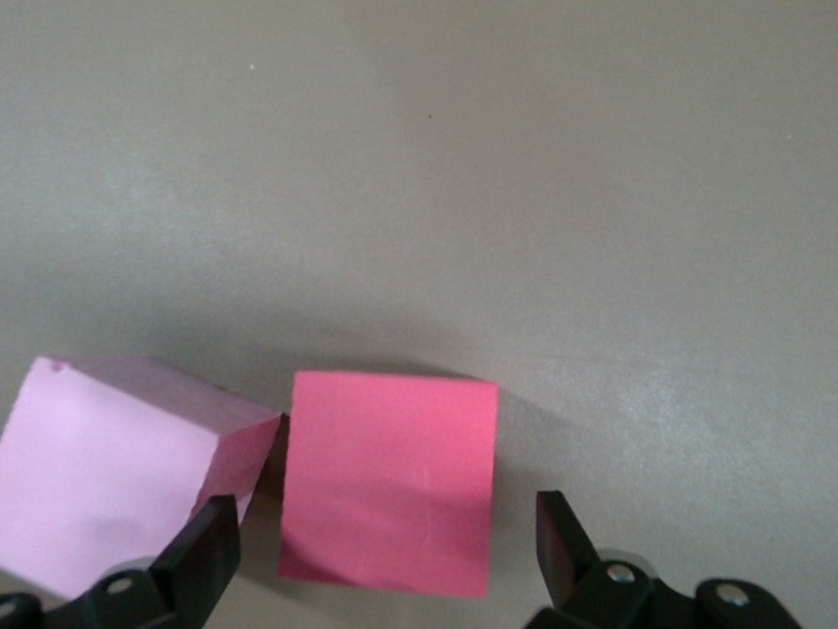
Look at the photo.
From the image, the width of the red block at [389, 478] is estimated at 5.8 cm.
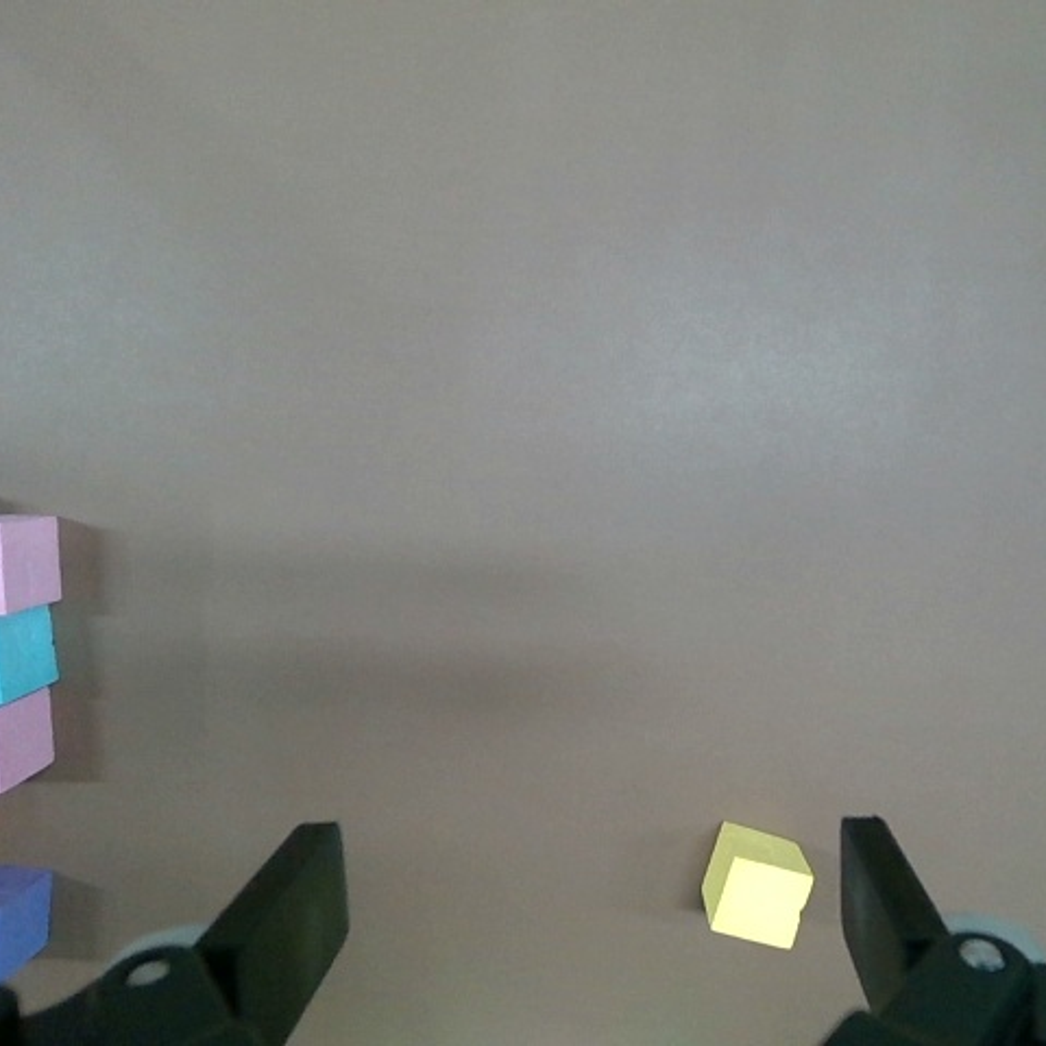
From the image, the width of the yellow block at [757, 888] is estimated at 8.2 cm.
